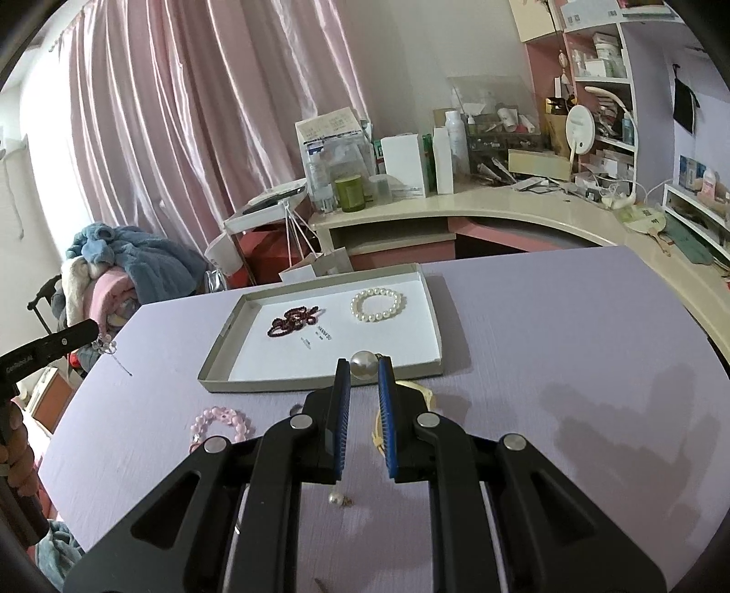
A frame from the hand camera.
### farther from camera: the point at [226, 330] than the grey tray near [274, 384]? Return JSON.
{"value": true}

### Determine the distance from the small pearl earring near [338, 498] to the large white pearl near [364, 364]. Give it in centimetres. Return JSON.
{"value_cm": 14.6}

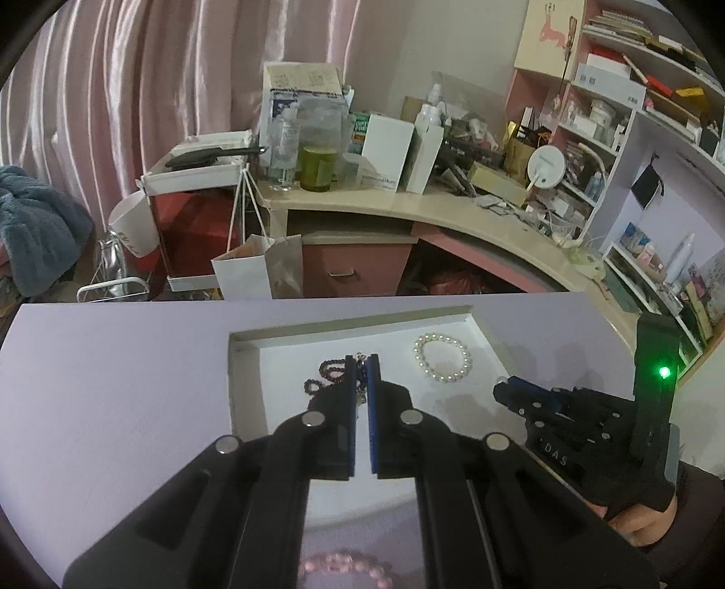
### farther from camera: the point at [309, 171] than the point at [361, 91]? Return JSON.
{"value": false}

### Determine the distance from the point at [244, 165] to the point at [309, 171]. Give it in centimetres. Return JSON.
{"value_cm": 16.3}

